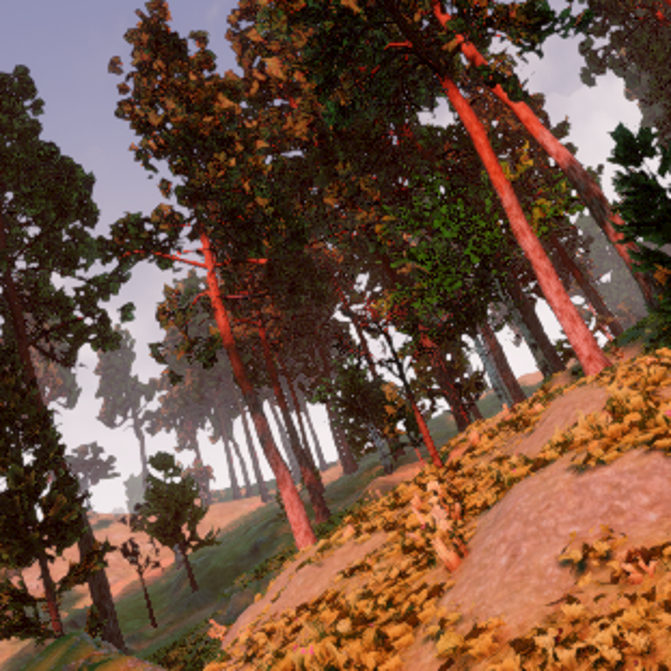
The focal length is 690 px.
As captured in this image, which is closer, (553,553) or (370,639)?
(553,553)

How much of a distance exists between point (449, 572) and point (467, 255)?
24.0m

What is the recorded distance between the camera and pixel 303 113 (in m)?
41.1

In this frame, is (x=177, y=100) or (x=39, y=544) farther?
(x=177, y=100)

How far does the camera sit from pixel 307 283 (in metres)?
50.5

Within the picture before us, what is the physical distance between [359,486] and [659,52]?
4518 centimetres

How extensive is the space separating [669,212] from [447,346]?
40.4m

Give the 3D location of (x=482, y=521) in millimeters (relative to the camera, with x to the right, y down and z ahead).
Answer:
(2173, 2630, 10887)

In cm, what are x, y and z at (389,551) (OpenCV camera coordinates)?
(100, 388, 1379)

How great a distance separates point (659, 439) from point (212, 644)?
78.1ft

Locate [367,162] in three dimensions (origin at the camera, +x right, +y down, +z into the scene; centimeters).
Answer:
(218, -1197, 4553)

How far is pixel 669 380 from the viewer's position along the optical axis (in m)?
12.2

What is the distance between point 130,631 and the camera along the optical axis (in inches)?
1827

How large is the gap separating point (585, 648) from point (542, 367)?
81.7 ft

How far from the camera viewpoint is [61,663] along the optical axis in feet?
64.8

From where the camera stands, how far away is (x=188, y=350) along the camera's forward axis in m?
34.5

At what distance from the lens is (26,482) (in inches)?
1168

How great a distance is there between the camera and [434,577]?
1038 cm

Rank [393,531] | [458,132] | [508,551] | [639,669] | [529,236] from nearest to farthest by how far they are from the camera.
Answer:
[639,669], [508,551], [393,531], [529,236], [458,132]

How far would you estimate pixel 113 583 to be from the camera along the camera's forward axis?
7228cm

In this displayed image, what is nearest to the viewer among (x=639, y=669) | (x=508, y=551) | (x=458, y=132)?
(x=639, y=669)

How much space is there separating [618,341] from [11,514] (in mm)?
24790

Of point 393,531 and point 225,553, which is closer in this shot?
point 393,531
